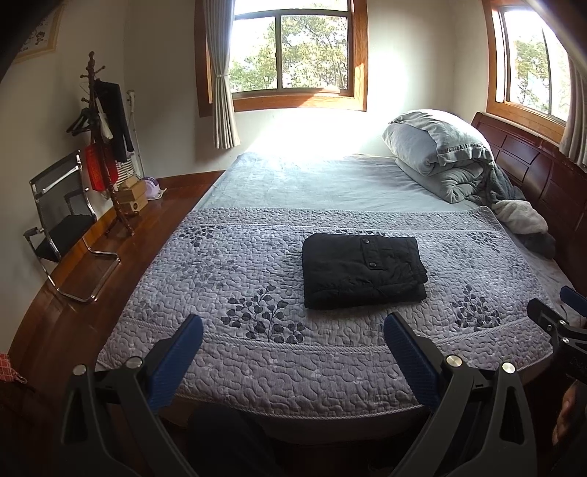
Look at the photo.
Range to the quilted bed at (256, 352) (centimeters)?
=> about 44.3 cm
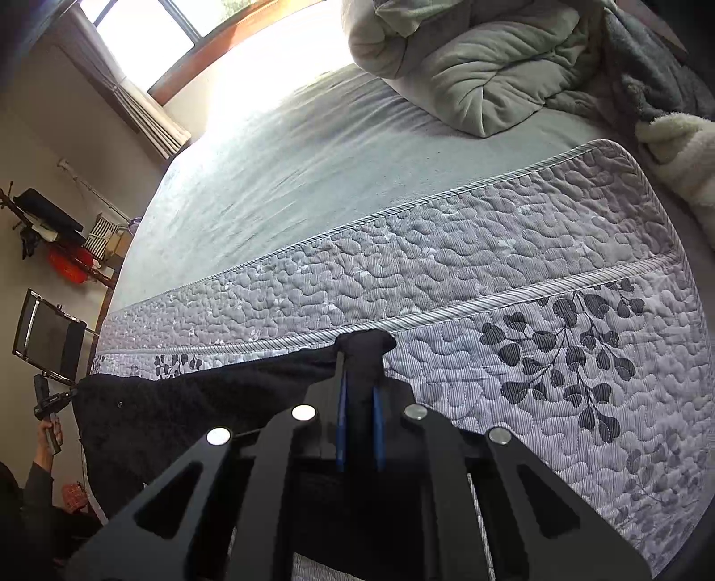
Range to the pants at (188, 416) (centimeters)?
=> about 25.2 cm
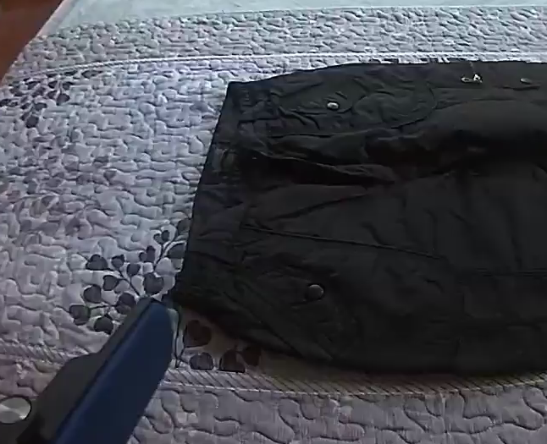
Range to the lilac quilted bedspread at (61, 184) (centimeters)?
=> about 61.0 cm
